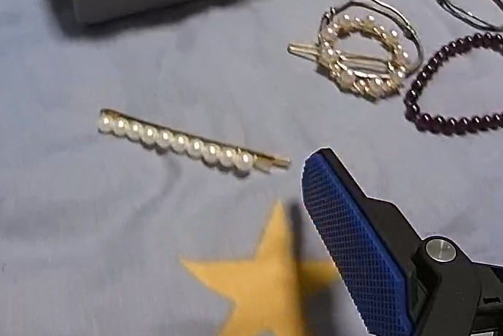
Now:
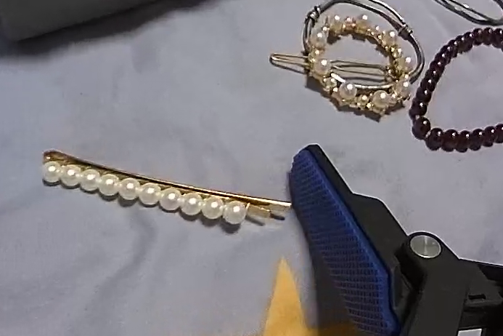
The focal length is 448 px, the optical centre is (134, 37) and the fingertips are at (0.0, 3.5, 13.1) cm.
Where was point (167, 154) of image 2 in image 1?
[195, 114]
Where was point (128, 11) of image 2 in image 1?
[175, 5]
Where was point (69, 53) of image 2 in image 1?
[125, 36]
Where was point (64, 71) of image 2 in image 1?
[120, 49]
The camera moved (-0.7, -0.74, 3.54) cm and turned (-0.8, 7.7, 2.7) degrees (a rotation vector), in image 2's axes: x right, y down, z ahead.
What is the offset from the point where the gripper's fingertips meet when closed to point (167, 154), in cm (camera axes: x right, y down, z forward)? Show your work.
Match in image 1: (195, 114)
Lens distortion: small
With the camera's turn undone = (195, 114) rotated by (0.8, -7.7, -2.7) degrees = (138, 105)
Parallax in y = 105 - 154 = -49 px
Pixels from centre = 105 - 37 = 68 px
Depth = (focal length * move down - pixels from centre * move ahead) / parallax = (448 * (-0.74) - 68 * 3.54) / (-49) = (-331.52 - 240.72) / (-49) = -572.24 / (-49) = 11.7 cm
Right of the camera = (x - centre x) * depth / focal length = (167 - 134) * 11.7 / 448 = 0.9 cm
Down from the camera = (y - centre y) * depth / focal length = (154 - 37) * 11.7 / 448 = 3.1 cm
From the fingertips = (right, down, depth) - fingertips = (0.9, 3.1, 11.7) - (0.0, 3.5, 13.1) = (0.9, -0.4, -1.4) cm
Between the fingers? yes
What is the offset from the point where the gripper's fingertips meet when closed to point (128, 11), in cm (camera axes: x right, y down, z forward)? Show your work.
Match in image 1: (175, 5)
Lens distortion: small
With the camera's turn undone = (175, 5) rotated by (0.8, -7.7, -2.7) degrees = (113, -2)
Parallax in x = 113 - 128 = -15 px
Pixels from centre = 113 - 134 = -21 px
Depth = (focal length * move right - pixels from centre * move ahead) / parallax = (448 * (-0.7) - (-21) * 3.54) / (-15) = (-313.6 - (-74.34)) / (-15) = -239.26 / (-15) = 16.0 cm
Right of the camera = (x - centre x) * depth / focal length = (128 - 134) * 16.0 / 448 = -0.2 cm
Down from the camera = (y - centre y) * depth / focal length = (11 - 37) * 16.0 / 448 = -0.9 cm
From the fingertips = (right, down, depth) - fingertips = (-0.2, -0.9, 16.0) - (0.0, 3.5, 13.1) = (-0.2, -4.4, 2.9) cm
Between the fingers? no
